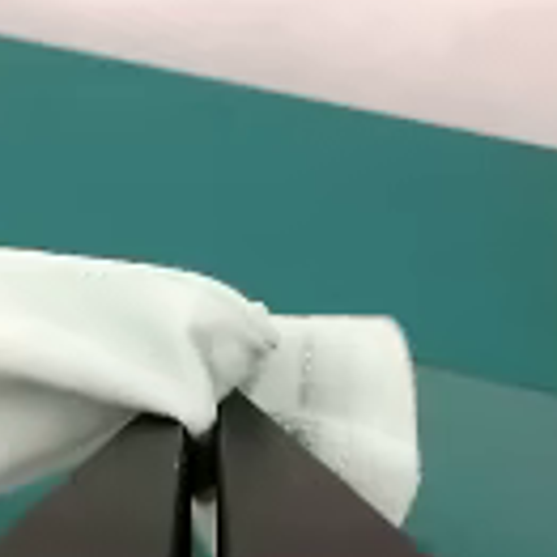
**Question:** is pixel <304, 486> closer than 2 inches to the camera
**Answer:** nope

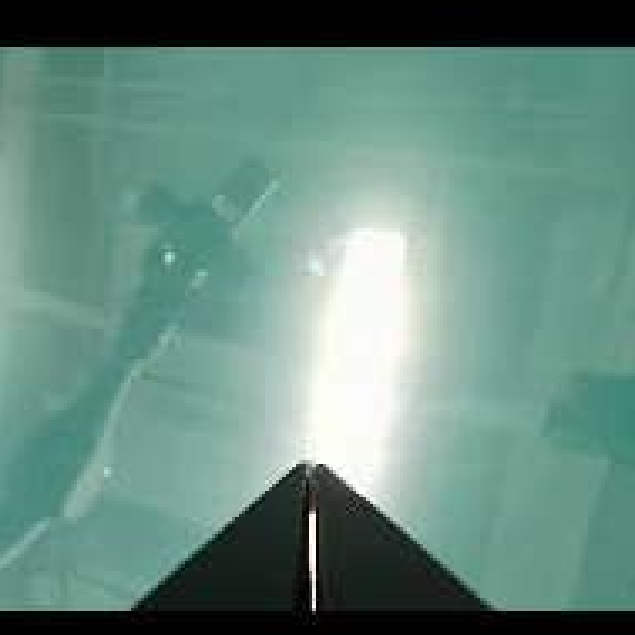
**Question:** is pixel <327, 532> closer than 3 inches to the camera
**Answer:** nope

